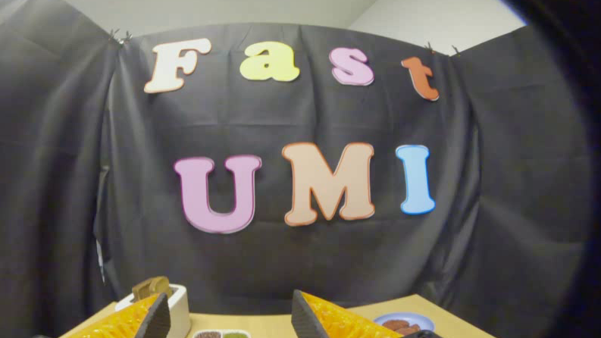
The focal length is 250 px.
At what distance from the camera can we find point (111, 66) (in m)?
0.71

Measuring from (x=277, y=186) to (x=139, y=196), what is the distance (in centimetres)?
47.5

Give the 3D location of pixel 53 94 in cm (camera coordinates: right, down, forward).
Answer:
(-70.7, -31.0, 43.7)

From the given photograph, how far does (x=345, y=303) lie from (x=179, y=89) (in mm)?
1077

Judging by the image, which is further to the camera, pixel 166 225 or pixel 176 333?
pixel 166 225

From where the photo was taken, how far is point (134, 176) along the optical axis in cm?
71.2

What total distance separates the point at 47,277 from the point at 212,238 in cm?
57.1

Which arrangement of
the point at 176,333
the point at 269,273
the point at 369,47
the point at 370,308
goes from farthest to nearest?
the point at 369,47, the point at 269,273, the point at 370,308, the point at 176,333

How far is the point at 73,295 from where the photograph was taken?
1.389 feet

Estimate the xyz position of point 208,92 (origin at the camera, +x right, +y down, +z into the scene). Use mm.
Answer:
(-314, -328, 824)

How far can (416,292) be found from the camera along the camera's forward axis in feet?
2.67

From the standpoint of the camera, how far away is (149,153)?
2.435 ft

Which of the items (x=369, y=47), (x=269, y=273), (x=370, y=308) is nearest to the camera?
(x=370, y=308)

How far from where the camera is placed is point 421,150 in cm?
94.0

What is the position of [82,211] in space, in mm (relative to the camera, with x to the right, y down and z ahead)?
(-674, 136, 545)

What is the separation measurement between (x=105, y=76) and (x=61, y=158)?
438 mm

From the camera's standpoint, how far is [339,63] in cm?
96.5

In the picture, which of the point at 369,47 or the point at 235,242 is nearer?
the point at 235,242

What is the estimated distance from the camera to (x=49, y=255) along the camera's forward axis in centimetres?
38.4

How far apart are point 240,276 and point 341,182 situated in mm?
491

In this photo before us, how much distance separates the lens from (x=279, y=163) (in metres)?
0.81

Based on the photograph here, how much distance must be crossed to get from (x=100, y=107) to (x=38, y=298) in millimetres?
788
